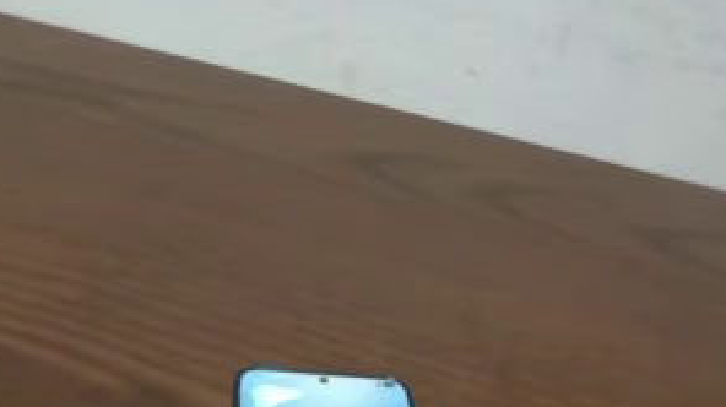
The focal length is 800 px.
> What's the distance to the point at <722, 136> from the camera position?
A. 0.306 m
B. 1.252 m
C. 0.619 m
C
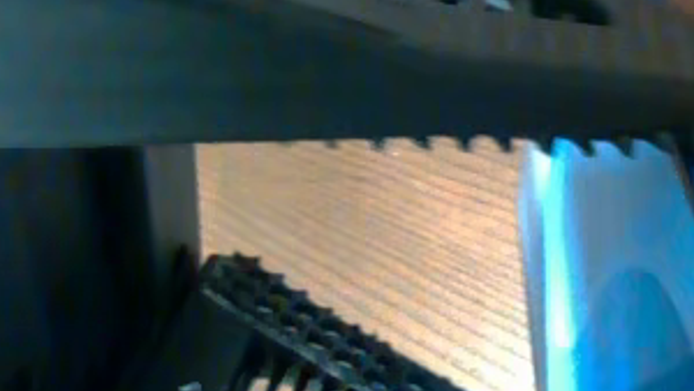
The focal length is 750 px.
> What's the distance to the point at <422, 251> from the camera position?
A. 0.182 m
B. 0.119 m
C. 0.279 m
C
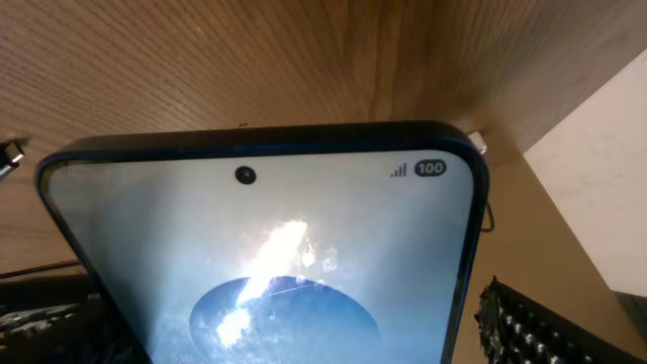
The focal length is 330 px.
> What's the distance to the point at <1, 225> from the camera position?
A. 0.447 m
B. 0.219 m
B
